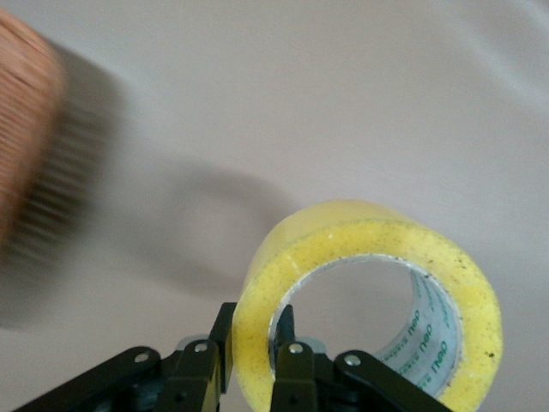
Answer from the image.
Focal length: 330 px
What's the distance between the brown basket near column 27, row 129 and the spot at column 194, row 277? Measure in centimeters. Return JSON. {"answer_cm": 17.4}
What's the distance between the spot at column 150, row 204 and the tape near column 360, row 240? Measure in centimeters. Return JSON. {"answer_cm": 22.9}
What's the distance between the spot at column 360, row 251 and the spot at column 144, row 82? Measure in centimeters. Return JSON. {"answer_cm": 25.1}
